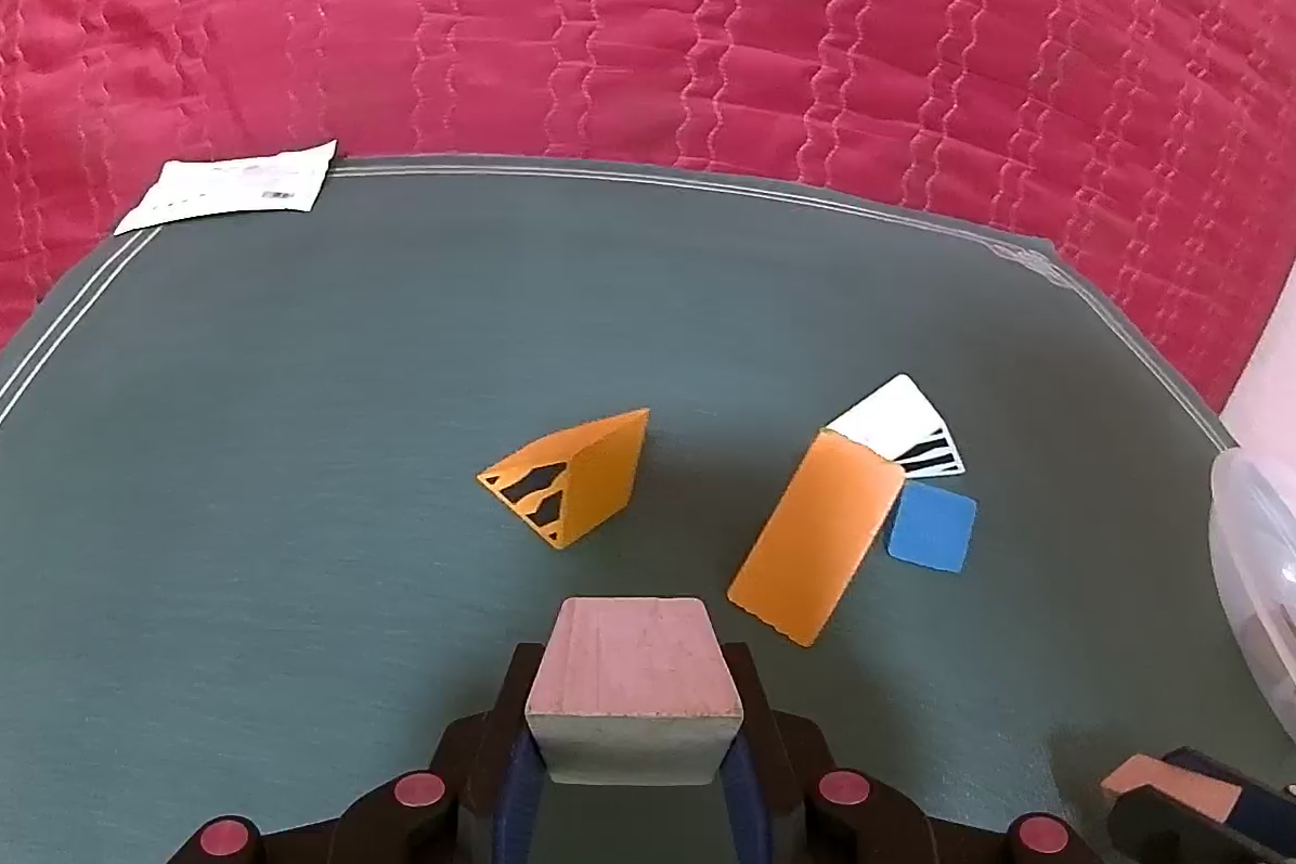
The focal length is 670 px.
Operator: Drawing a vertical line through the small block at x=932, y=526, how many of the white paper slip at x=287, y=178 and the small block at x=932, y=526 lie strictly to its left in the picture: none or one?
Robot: One.
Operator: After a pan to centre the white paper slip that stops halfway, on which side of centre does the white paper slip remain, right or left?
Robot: Left.
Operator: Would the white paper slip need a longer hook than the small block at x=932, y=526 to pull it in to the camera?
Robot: Yes.
